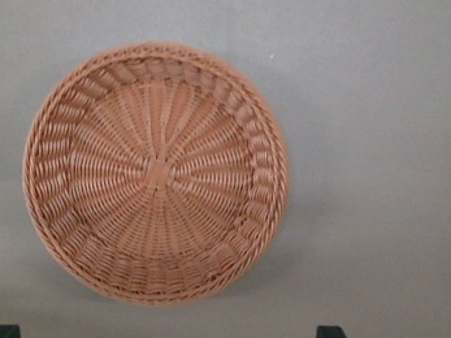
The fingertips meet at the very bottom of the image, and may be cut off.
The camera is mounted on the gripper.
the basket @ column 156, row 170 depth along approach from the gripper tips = 44 cm
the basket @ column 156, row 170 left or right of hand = left
